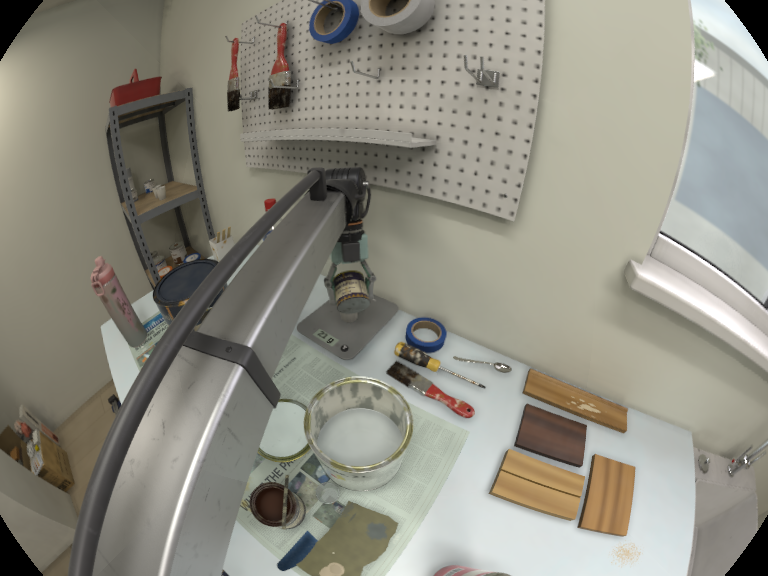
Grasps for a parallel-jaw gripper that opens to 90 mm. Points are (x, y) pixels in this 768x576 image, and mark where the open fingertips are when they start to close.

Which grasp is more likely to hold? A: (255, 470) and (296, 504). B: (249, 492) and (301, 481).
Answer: B

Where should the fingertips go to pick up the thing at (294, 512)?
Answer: [[268, 480], [303, 524]]

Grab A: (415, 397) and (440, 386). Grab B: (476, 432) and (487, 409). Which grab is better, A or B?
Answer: A

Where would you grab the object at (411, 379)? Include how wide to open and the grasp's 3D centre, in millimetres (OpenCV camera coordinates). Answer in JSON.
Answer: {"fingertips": [[422, 401], [437, 382]], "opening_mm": 57, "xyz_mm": [92, 207, 504]}

